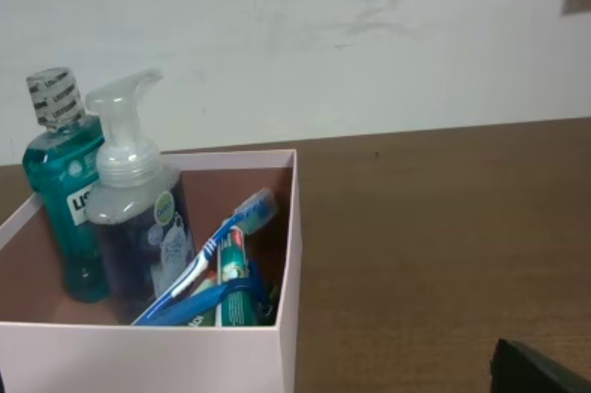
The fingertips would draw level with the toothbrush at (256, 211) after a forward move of 275 mm.
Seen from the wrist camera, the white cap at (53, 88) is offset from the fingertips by 125 mm left.
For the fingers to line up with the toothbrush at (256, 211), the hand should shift 16 mm right.
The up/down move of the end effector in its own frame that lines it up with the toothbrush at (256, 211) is 102 mm down.
